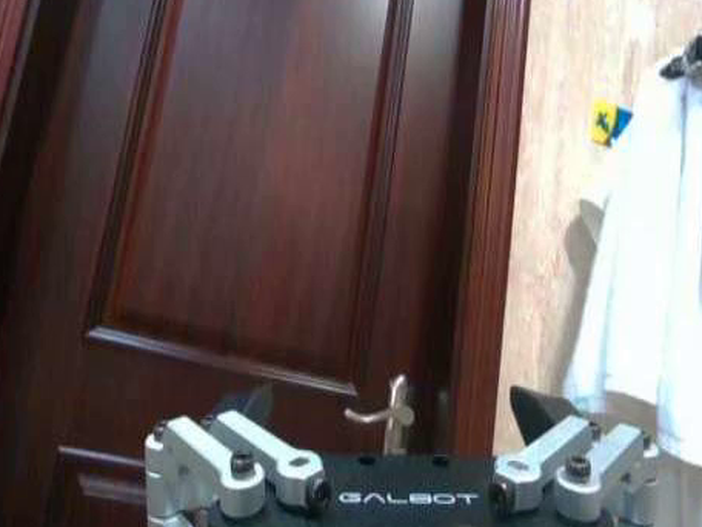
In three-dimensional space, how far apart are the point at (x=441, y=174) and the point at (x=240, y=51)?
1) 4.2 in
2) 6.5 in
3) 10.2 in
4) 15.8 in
4
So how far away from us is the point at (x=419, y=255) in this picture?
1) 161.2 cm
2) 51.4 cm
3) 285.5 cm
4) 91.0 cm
4
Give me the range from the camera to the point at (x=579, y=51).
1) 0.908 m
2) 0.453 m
1
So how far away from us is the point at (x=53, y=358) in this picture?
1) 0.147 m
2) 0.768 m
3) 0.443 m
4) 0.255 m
2
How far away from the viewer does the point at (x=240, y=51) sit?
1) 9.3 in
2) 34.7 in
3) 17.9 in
2
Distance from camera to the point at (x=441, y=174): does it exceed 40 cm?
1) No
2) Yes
2
